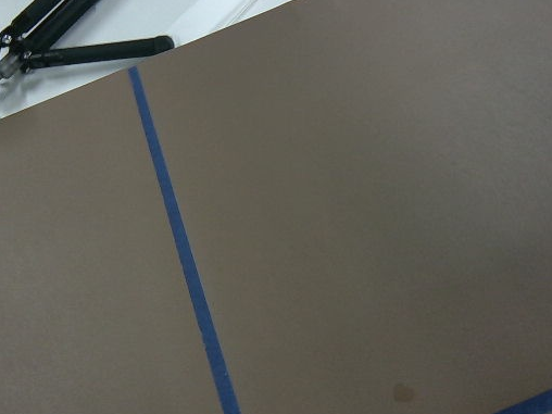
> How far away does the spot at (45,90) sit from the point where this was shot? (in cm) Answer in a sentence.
The spot at (45,90) appears at a camera distance of 64.9 centimeters.
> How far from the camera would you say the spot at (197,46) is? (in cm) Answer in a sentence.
The camera sees the spot at (197,46) at a depth of 49.6 centimeters.
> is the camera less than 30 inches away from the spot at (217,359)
yes
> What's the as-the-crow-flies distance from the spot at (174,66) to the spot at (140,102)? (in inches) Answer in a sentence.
The distance from the spot at (174,66) to the spot at (140,102) is 2.0 inches.
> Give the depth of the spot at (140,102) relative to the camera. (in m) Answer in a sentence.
Along the camera's viewing axis, the spot at (140,102) is 0.469 meters out.
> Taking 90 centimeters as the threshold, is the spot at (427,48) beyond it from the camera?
no
